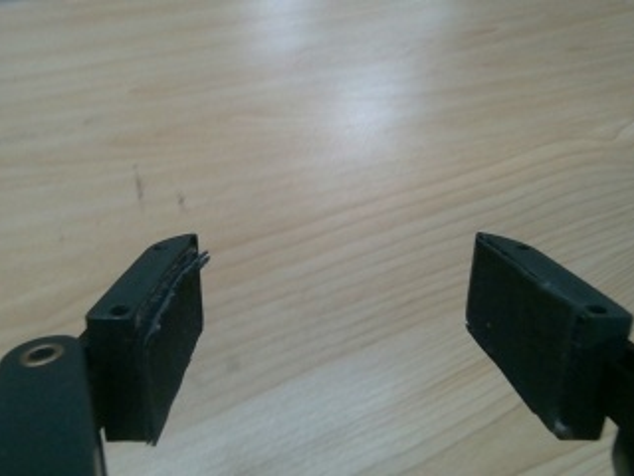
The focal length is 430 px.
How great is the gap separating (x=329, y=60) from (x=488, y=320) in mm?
298

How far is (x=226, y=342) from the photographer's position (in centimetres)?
18.5

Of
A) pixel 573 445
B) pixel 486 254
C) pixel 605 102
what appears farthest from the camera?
pixel 605 102

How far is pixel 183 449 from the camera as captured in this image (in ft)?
0.51

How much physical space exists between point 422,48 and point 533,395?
1.142 feet

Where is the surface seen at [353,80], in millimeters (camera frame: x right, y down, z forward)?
(27, -119, 328)

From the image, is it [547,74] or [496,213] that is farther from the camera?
[547,74]

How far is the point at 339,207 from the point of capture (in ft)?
0.80

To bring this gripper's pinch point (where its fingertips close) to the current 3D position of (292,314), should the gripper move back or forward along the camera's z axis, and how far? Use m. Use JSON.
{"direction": "forward", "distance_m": 0.085}

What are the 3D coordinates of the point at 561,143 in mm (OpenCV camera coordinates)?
(164, -63, 298)

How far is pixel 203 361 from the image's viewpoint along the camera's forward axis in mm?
178

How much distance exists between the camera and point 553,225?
0.25 metres

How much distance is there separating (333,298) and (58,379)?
15.3 centimetres

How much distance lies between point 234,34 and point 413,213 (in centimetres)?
23.2

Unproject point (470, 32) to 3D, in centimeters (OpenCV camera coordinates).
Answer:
(13.8, -18.5, 39.4)

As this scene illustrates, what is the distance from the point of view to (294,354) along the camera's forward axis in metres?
0.18

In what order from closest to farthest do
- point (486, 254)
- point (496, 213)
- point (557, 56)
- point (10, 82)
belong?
point (486, 254), point (496, 213), point (10, 82), point (557, 56)

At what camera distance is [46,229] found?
0.21 metres

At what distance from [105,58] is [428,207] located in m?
0.27

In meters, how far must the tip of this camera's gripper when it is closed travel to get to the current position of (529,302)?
0.05

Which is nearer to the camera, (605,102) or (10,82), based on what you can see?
(10,82)

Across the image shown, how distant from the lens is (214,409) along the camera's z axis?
0.17m

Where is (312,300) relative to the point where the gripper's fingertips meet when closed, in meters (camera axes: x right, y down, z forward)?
(-0.006, 0.027, 0.090)

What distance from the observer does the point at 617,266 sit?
23.2 cm

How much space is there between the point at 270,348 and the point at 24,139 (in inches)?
8.19

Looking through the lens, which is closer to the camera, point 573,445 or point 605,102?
point 573,445

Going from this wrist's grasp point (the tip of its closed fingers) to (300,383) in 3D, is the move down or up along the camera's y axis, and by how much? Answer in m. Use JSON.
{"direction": "down", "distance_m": 0.058}
